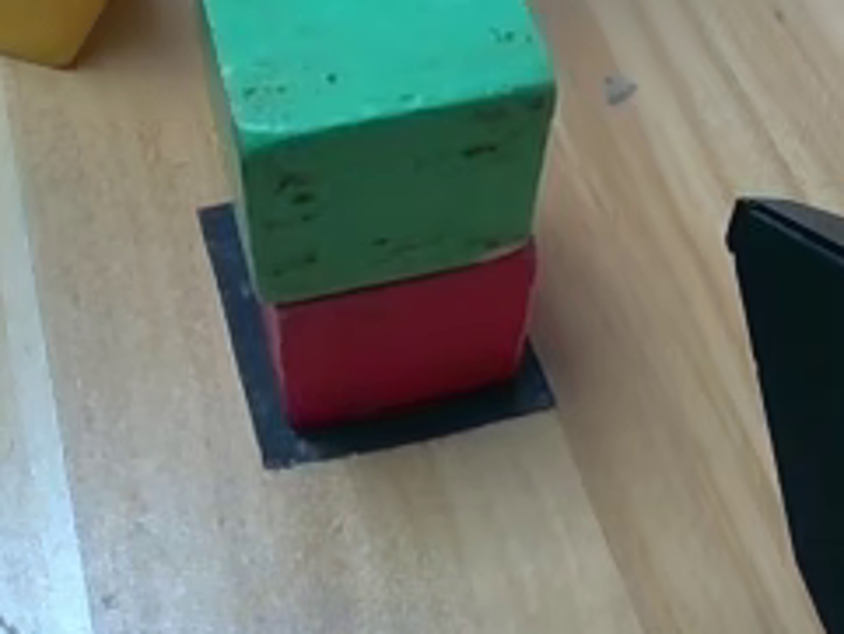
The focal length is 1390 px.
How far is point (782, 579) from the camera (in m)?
0.21
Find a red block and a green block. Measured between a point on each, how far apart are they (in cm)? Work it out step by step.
Red block: at (390, 348), depth ≈ 21.0 cm
Green block: at (372, 36), depth ≈ 17.2 cm
Difference across the image ≈ 4.4 cm
Depth difference = 21.0 - 17.2 = 3.8 cm
Total distance = sqrt(difference across the image^2 + depth difference^2) = sqrt(4.4^2 + 3.8^2) = 5.8 cm
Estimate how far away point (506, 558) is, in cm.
21.2
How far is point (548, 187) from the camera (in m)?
0.25
